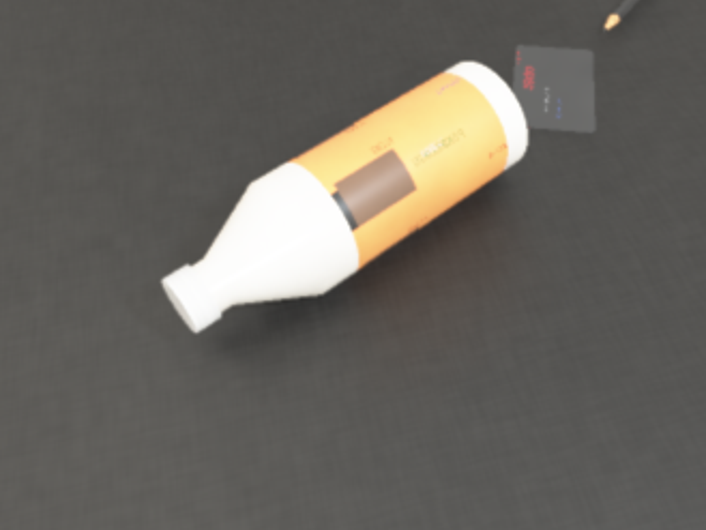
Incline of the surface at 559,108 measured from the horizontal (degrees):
0
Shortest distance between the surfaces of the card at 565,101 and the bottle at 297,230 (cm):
3.2
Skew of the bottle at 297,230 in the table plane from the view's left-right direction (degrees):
38
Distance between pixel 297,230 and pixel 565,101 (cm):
22.8
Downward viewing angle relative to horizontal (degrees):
52
